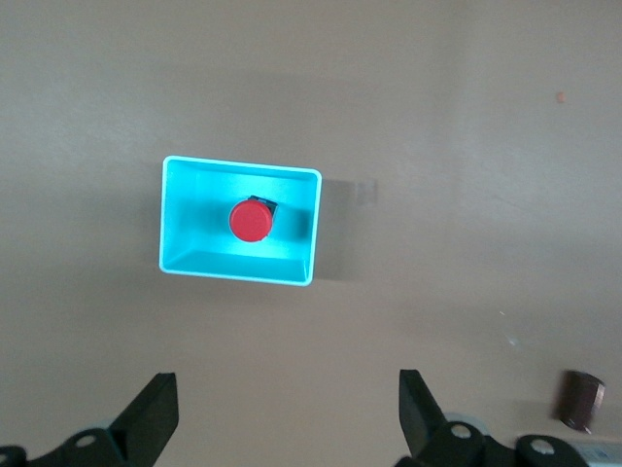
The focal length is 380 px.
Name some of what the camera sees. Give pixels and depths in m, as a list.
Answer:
- tray (184,209): 0.382 m
- button (253,222): 0.335 m

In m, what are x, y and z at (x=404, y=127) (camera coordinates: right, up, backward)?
(0.096, 0.117, -0.399)

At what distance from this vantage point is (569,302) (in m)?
0.427

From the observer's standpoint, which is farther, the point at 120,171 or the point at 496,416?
the point at 496,416

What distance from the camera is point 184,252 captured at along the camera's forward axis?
1.286ft

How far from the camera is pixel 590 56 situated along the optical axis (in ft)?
1.278

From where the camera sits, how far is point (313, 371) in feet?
1.436

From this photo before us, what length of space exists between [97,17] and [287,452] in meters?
0.525

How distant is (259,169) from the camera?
1.148ft

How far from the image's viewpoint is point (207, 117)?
1.303ft

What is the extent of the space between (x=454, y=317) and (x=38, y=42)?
0.534 metres

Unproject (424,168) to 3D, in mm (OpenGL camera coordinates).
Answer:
(119, 74, -406)

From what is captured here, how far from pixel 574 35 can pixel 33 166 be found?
1.929ft

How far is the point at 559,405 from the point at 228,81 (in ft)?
1.735

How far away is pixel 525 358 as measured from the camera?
437 millimetres

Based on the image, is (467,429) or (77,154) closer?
(467,429)

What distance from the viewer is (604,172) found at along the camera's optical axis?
1.334 feet

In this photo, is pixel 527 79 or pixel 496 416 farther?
pixel 496 416
